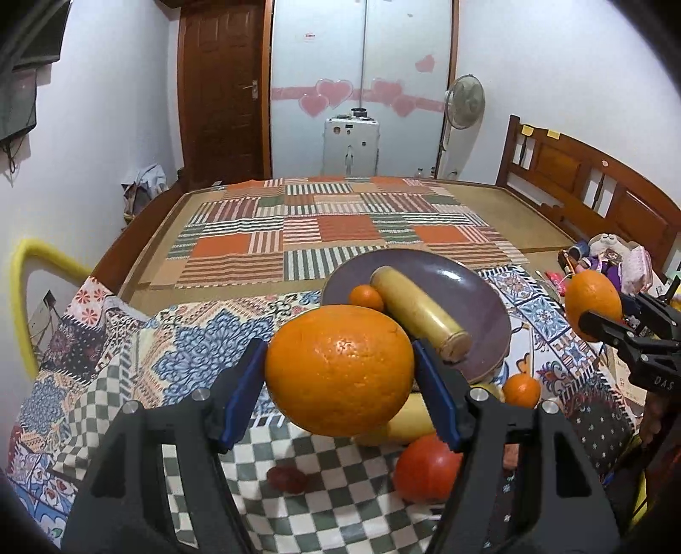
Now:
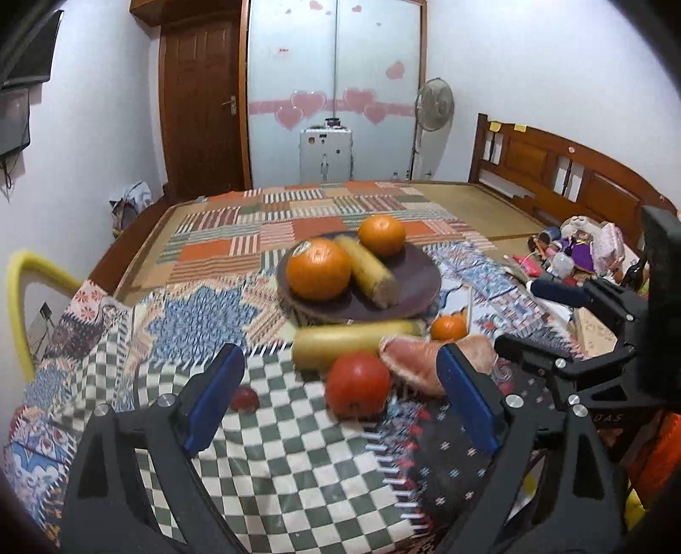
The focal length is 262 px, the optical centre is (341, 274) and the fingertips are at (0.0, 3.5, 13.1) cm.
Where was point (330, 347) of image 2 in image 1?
[405, 431]
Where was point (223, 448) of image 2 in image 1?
[272, 542]
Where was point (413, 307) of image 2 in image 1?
[485, 363]
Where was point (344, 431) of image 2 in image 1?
[411, 515]
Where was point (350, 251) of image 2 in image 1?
[398, 290]
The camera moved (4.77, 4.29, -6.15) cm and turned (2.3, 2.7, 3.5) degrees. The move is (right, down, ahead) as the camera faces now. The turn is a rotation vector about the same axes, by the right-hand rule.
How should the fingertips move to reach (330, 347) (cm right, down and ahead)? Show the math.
Match in image 1: (405, 431)
Lens distortion: too large to triangulate
Depth by eye ≈ 20.3 cm
Right of the camera ≈ -0.8 cm
Down from the camera ≈ 5.8 cm
Offset = (right, down, depth) − fingertips = (-0.8, 5.8, 20.3) − (0.0, 3.5, 13.1) = (-0.8, 2.3, 7.2) cm
Between the fingers? no
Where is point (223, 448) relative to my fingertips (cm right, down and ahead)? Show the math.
Match in image 1: (272, 542)
Lens distortion: too large to triangulate
Depth by eye ≈ 14.0 cm
Right of the camera ≈ -8.3 cm
Down from the camera ≈ 12.2 cm
Offset = (right, down, depth) − fingertips = (-8.3, 12.2, 14.0) − (0.0, 3.5, 13.1) = (-8.3, 8.7, 0.9) cm
Between the fingers? no
